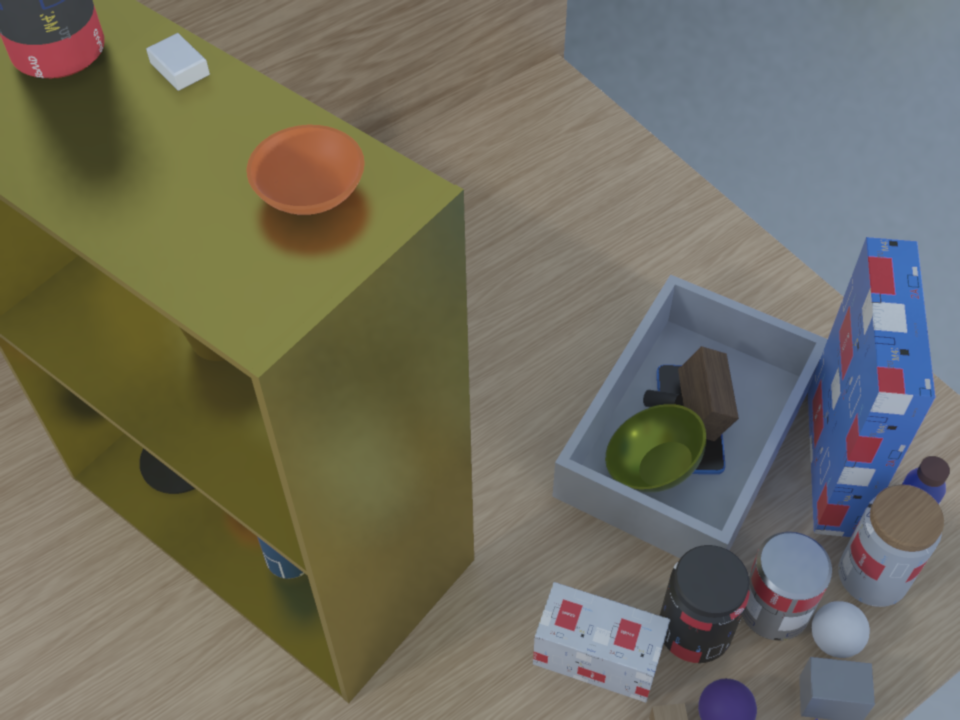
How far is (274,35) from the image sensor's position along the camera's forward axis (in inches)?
56.76

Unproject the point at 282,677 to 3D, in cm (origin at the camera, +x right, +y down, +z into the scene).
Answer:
(-20.3, 32.7, 124.7)

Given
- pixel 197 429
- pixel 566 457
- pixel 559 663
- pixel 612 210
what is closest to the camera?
pixel 197 429

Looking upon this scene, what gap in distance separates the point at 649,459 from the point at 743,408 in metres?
0.138

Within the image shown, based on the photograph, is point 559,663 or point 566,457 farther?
point 566,457

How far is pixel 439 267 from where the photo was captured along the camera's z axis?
882 mm

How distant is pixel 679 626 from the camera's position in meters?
1.198

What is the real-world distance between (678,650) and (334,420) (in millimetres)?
539

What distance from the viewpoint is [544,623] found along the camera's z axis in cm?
119.8

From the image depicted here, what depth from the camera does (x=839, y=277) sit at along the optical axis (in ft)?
7.785

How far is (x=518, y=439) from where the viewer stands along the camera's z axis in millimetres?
1411

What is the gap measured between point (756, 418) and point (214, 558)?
63.9 centimetres

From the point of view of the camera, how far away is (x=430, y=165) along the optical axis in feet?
5.479

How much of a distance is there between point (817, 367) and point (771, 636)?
1.069 ft

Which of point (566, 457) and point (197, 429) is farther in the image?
point (566, 457)

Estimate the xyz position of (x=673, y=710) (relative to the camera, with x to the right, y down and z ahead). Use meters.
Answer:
(0.190, 0.344, 1.190)

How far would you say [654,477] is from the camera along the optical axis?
4.467ft
